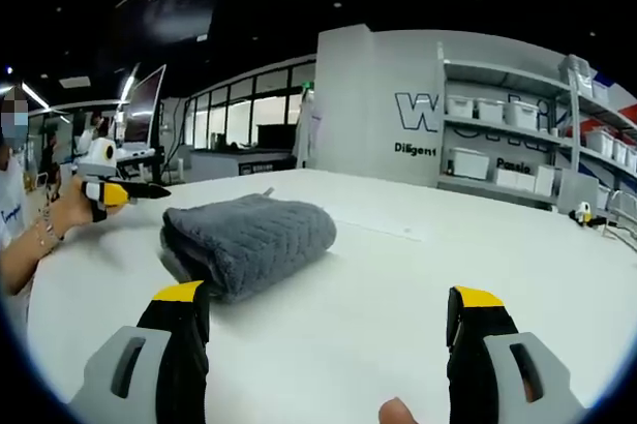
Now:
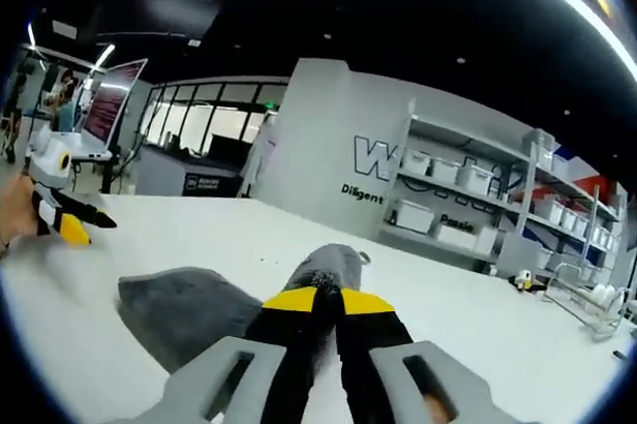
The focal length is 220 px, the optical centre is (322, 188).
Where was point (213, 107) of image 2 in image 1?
[251, 101]
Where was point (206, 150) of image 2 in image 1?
[254, 141]
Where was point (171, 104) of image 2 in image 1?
[209, 110]
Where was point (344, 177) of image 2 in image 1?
[395, 136]
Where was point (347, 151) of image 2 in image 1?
[392, 109]
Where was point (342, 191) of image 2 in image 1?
[396, 150]
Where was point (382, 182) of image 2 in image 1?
[432, 134]
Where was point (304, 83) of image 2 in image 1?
[331, 54]
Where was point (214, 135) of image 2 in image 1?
[259, 126]
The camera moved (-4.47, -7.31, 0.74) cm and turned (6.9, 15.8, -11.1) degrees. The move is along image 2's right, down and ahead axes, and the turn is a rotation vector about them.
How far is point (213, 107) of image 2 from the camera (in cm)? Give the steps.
In image 1: (251, 101)
Lens distortion: too large to triangulate
Depth ≈ 406.0 cm
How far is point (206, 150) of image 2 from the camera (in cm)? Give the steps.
In image 1: (254, 141)
Lens distortion: too large to triangulate
Depth ≈ 403.2 cm
